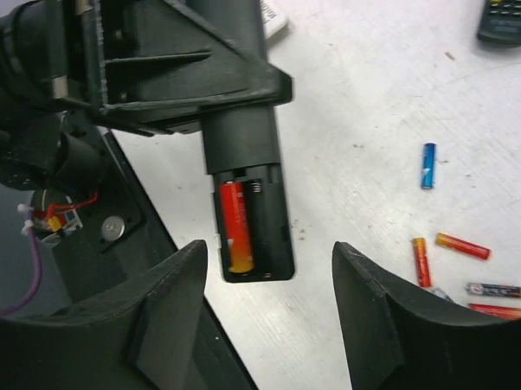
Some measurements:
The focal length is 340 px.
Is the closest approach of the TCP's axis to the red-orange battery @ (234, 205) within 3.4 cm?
Yep.
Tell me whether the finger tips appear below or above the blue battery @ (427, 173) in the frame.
Below.
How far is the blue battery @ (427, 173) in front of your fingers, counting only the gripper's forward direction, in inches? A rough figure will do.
6 in.
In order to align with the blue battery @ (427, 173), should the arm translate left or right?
Right.
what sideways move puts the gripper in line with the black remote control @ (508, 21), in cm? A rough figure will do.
22 cm right.
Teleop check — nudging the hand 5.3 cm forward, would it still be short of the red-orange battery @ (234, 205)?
Nope.
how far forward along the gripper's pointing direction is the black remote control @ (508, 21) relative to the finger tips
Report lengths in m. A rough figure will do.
0.25 m.
